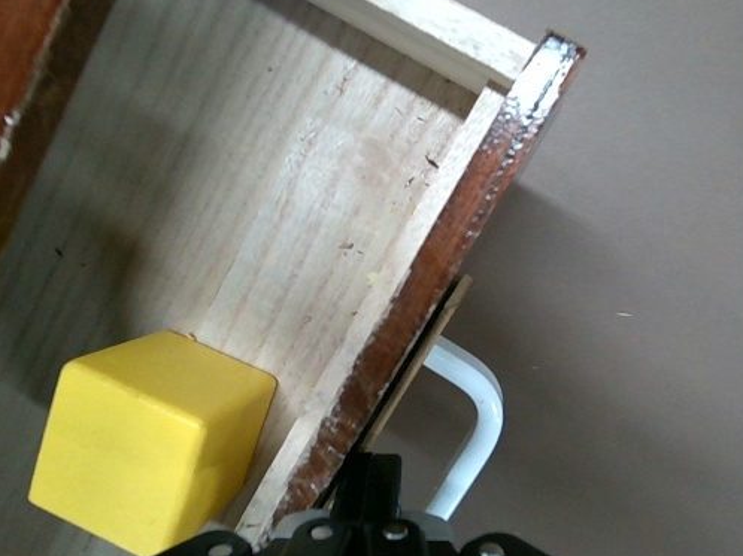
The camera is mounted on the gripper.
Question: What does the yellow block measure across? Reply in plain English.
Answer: Around 6 cm across.

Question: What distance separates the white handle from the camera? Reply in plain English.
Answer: I'd estimate 22 cm.

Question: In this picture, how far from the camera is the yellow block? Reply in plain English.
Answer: Its depth is about 15 cm.

